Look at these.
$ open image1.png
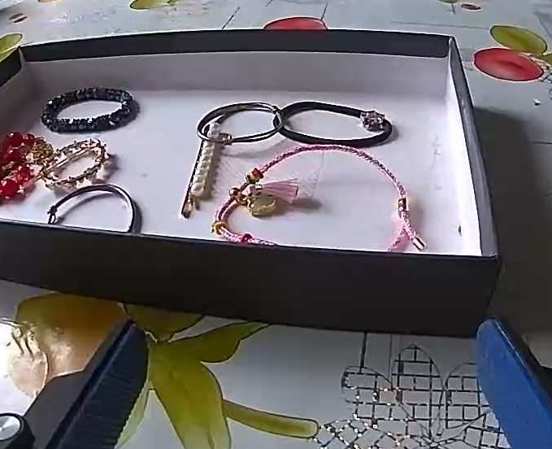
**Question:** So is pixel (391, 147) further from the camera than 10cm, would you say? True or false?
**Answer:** True

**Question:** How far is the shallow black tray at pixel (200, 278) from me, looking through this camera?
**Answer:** 16.5cm

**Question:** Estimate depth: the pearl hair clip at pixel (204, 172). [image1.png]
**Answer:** 24.0cm

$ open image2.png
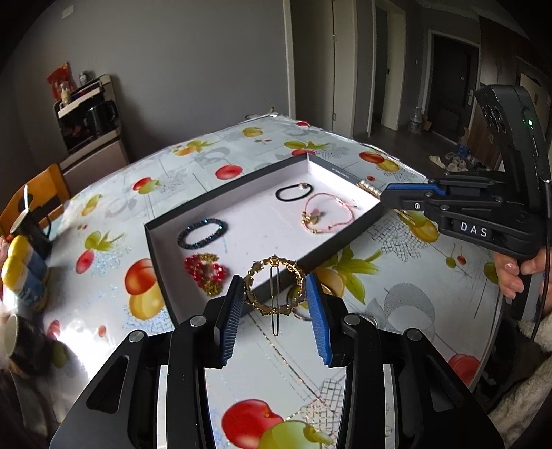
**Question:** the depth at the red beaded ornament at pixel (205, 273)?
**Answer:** 23.8cm

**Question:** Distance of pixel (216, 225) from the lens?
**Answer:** 29.6cm

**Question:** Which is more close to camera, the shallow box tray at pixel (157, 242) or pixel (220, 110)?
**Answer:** The shallow box tray at pixel (157, 242)

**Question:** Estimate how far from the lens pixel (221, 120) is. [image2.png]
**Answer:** 135.5cm

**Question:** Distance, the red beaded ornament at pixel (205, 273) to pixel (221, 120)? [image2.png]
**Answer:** 143.0cm

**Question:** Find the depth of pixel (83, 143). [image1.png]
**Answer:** 26.1cm

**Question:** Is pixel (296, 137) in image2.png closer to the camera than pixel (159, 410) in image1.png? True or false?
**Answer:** False

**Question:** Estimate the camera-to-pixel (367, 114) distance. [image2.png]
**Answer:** 218.1cm

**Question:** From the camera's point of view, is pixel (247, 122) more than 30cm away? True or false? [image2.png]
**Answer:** True

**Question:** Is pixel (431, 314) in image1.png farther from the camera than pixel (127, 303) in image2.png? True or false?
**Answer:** False

